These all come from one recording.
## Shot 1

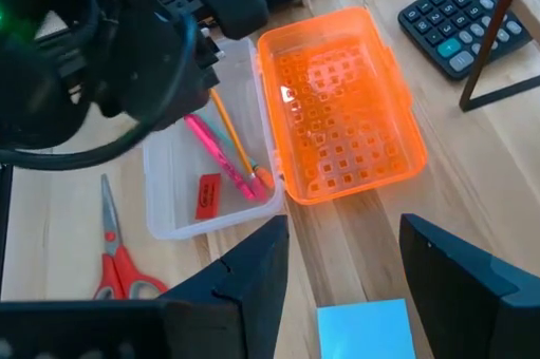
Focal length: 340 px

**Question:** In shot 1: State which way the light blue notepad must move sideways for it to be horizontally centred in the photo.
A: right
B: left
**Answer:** B

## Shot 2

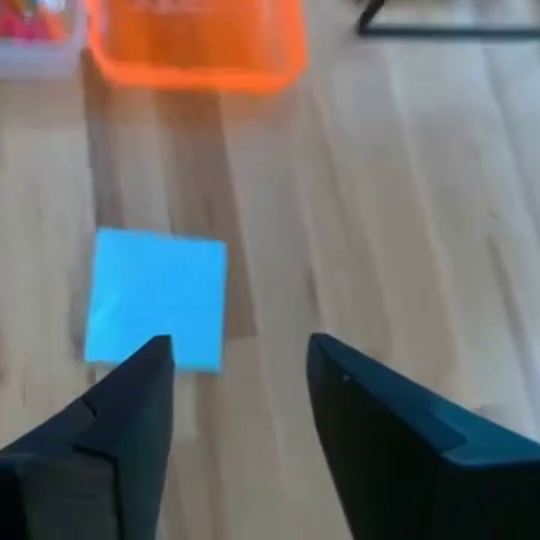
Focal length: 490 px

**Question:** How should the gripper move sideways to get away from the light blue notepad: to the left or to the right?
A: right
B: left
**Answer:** A

